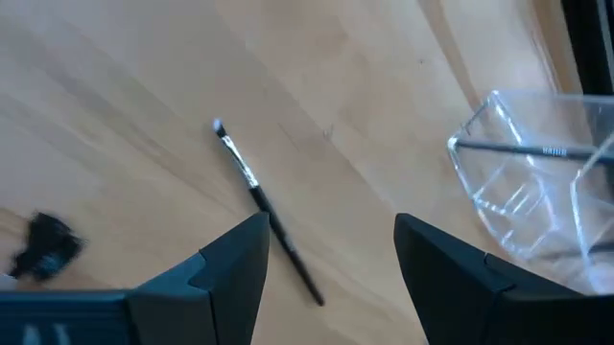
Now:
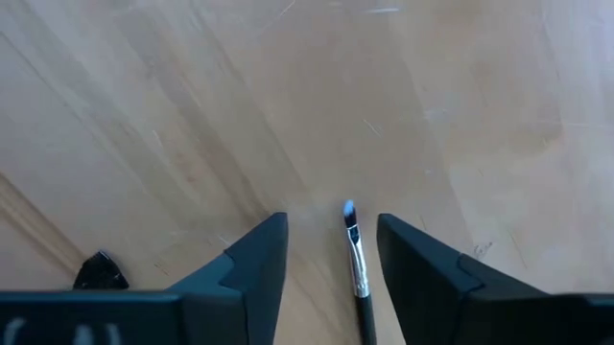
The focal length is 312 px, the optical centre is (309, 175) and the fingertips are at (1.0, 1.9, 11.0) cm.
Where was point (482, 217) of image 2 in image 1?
[318, 106]
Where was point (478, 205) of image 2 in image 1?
[311, 99]
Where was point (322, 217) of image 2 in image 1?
[200, 136]
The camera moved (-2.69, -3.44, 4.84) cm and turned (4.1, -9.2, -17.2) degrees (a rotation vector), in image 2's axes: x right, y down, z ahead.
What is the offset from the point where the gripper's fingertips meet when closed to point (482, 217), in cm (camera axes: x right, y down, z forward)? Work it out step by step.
Match in image 1: (318, 106)
Lens distortion: small
With the camera's turn undone = (318, 106) rotated by (-4.1, 9.2, 17.2) degrees = (385, 141)
Parallax in x = 385 − 482 = -97 px
Pixels from centre = 385 − 309 = 76 px
Depth = (focal length × move right − pixels from centre × move ahead) ÷ parallax = (312 × (-2.69) − 76 × 4.84) ÷ (-97) = (-839.28 − 367.84) ÷ (-97) = -1207.12 ÷ (-97) = 12.4 cm
Right of the camera = (x − centre x) × depth ÷ focal length = (482 − 309) × 12.4 ÷ 312 = 6.9 cm
Down from the camera = (y − centre y) × depth ÷ focal length = (217 − 175) × 12.4 ÷ 312 = 1.7 cm
From the fingertips = (right, down, depth) − fingertips = (6.9, 1.7, 12.4) − (1.0, 1.9, 11.0) = (5.9, -0.2, 1.4) cm
Would the fingertips close on that exact spot? no
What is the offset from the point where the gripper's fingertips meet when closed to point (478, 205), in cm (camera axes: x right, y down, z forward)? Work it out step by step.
Match in image 1: (311, 99)
Lens distortion: small
With the camera's turn undone = (311, 99) rotated by (-4.1, 9.2, 17.2) degrees = (380, 132)
Parallax in x = 380 − 478 = -98 px
Pixels from centre = 380 − 309 = 71 px
Depth = (focal length × move right − pixels from centre × move ahead) ÷ parallax = (312 × (-2.69) − 71 × 4.84) ÷ (-98) = (-839.28 − 343.64) ÷ (-98) = -1182.92 ÷ (-98) = 12.1 cm
Right of the camera = (x − centre x) × depth ÷ focal length = (478 − 309) × 12.1 ÷ 312 = 6.6 cm
Down from the camera = (y − centre y) × depth ÷ focal length = (205 − 175) × 12.1 ÷ 312 = 1.2 cm
From the fingertips = (right, down, depth) − fingertips = (6.6, 1.2, 12.1) − (1.0, 1.9, 11.0) = (5.6, -0.7, 1.1) cm
Would the fingertips close on that exact spot? no
